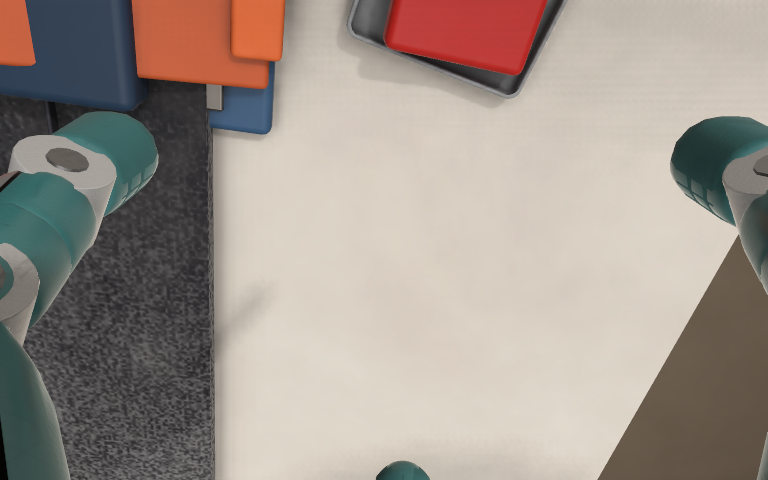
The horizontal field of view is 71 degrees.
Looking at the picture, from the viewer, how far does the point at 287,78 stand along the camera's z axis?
356 mm

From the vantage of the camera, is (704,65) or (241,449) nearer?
(704,65)

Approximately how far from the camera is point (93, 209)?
0.09 metres

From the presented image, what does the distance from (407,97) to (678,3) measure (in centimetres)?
17.9

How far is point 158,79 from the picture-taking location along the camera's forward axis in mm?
320

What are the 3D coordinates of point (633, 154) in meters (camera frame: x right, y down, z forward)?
(0.181, -0.062, 0.389)

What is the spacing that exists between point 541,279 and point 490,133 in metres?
0.14

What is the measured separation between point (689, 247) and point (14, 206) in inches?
18.26

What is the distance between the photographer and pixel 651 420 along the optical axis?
1641 millimetres

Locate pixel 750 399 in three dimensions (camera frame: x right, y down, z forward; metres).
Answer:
(1.096, 0.477, 1.603)

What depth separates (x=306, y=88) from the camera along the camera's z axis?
35.9 cm

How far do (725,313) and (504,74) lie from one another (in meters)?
1.39

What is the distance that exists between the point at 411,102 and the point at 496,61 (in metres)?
0.07

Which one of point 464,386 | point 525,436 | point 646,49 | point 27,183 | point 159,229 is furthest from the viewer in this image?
point 525,436

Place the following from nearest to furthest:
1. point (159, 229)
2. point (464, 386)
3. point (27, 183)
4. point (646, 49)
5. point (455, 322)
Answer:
1. point (27, 183)
2. point (646, 49)
3. point (159, 229)
4. point (455, 322)
5. point (464, 386)

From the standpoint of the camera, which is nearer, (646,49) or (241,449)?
(646,49)

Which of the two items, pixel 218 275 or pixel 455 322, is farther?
pixel 455 322

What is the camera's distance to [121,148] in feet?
0.35

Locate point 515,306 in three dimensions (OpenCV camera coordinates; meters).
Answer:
(0.113, 0.057, 0.459)

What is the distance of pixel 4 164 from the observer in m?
0.36

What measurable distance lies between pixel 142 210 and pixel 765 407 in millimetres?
1891

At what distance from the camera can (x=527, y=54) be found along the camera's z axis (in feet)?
1.08

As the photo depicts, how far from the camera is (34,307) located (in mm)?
76
